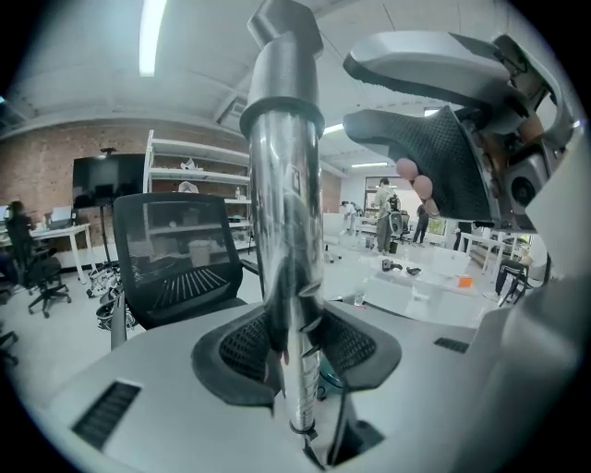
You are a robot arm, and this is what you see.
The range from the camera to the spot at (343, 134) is 3353 millimeters.
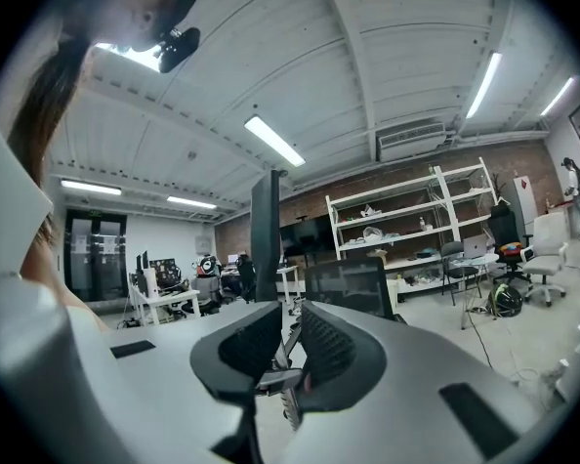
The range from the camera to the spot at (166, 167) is 2374 millimeters.
